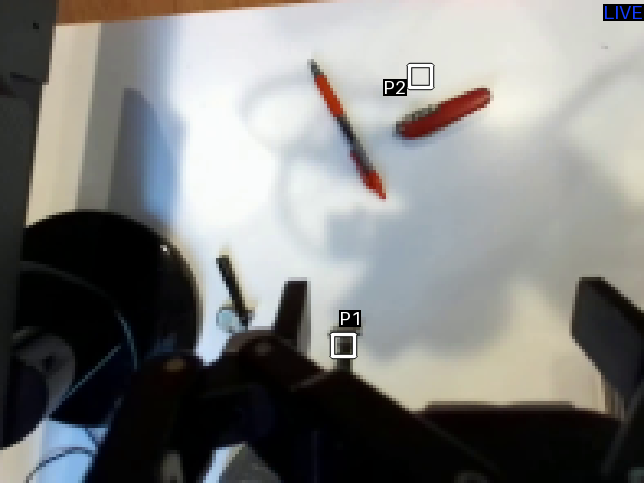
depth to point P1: 502 millimetres
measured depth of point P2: 468 millimetres
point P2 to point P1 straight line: 276 millimetres
